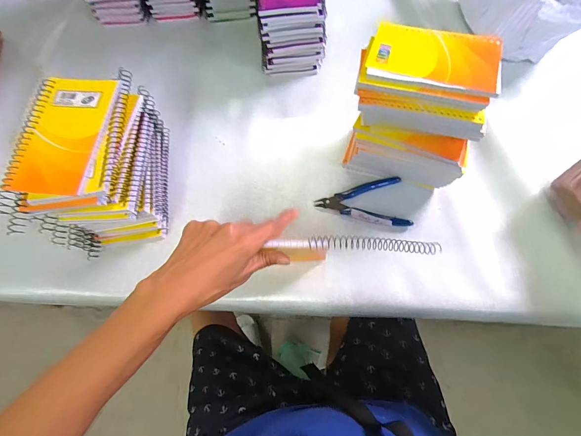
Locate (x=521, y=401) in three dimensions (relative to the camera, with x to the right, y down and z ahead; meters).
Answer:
(0.803, 0.636, 1.049)

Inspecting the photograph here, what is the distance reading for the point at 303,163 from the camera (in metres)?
0.442

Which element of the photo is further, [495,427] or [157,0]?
[495,427]

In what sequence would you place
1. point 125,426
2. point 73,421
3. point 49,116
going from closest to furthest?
point 73,421
point 49,116
point 125,426

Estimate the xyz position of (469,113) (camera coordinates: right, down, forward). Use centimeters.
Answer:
(18.5, -10.8, 31.3)

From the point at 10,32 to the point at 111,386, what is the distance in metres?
0.732

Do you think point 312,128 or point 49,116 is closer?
point 49,116

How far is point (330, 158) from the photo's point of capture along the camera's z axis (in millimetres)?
443

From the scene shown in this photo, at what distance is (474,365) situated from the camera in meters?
1.094

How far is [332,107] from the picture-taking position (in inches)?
18.83

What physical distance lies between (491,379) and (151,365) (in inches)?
47.85

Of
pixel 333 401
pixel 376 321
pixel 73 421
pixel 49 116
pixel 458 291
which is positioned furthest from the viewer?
pixel 376 321

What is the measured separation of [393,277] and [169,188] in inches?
12.90

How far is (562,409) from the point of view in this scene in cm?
102.6

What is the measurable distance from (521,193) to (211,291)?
0.412 m

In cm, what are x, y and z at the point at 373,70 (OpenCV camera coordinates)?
(8.6, -15.3, 31.3)

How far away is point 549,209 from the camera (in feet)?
1.265

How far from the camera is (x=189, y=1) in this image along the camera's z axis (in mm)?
570

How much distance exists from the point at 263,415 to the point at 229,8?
69.4cm

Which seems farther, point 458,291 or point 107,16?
point 107,16

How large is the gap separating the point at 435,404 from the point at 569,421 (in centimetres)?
99.4

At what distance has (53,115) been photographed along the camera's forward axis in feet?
1.017

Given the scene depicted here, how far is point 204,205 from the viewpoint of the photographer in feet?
1.395
